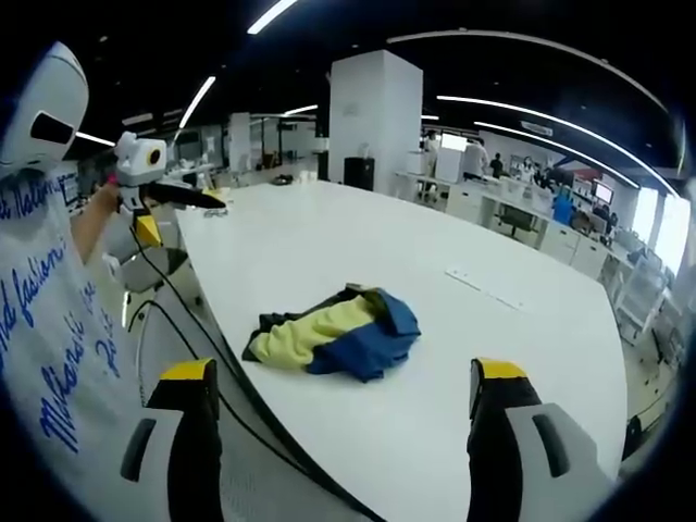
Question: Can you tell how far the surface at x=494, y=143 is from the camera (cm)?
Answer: Approximately 519.6 centimeters.

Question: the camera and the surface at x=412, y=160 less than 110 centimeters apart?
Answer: No.

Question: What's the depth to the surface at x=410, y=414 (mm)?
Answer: Approximately 275 millimeters.

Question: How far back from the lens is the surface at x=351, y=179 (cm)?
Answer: Approximately 293.6 centimeters.

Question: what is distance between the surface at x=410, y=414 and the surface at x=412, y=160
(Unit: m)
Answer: Approximately 2.845 meters.

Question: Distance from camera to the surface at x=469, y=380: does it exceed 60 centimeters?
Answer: No.

